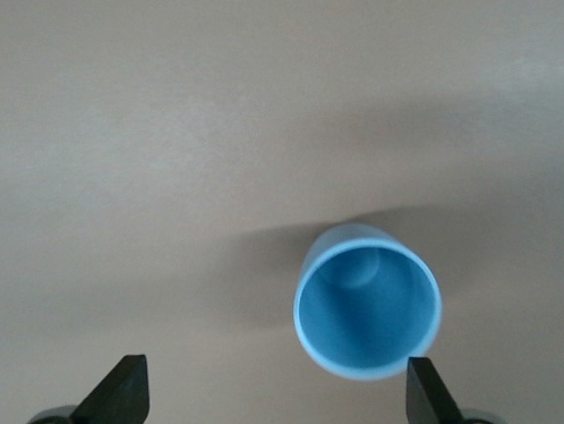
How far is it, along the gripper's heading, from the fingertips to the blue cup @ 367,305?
roughly 14 cm

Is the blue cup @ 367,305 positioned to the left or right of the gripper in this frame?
right

